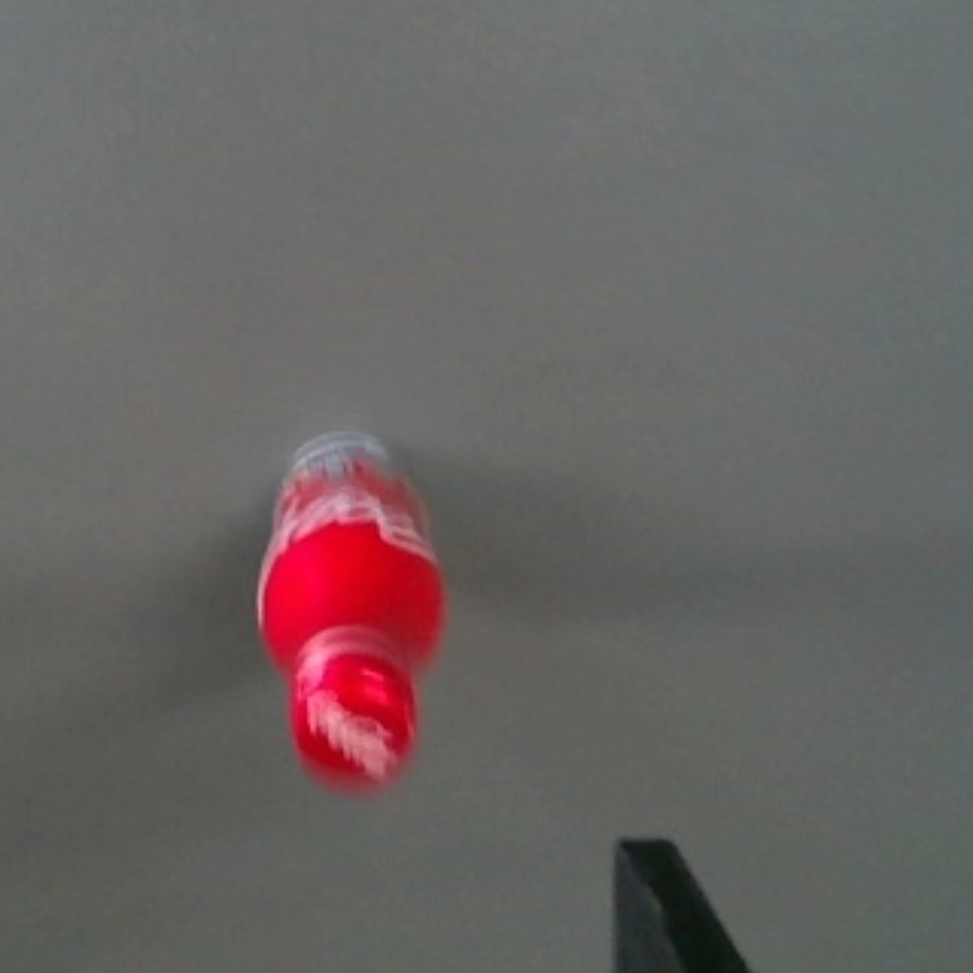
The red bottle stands 176 mm high.
